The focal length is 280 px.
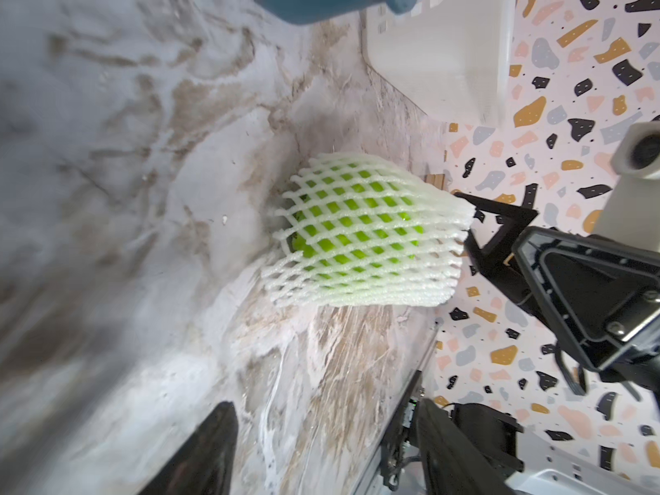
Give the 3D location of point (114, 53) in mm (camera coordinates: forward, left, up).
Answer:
(89, 68, 57)

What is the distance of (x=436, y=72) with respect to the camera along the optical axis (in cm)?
21.5

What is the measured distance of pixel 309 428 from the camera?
0.20 meters

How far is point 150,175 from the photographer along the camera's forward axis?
100mm

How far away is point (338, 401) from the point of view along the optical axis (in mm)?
242

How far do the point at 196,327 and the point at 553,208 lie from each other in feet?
2.29

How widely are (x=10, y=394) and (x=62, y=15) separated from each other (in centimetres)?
9.7

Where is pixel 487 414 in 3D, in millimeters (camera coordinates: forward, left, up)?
(384, -222, -221)

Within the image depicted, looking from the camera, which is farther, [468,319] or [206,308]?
[468,319]

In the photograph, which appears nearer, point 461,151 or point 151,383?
point 151,383

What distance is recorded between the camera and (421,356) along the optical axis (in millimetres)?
549

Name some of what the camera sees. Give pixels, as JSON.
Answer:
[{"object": "white foam net", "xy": [361, 239]}]

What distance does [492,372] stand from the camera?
0.66 m

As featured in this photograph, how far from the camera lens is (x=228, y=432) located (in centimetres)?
8.6

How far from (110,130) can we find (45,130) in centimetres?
1.6

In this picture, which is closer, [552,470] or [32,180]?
[32,180]

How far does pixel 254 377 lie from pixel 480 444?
0.36 meters

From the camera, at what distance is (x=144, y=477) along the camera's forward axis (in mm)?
103
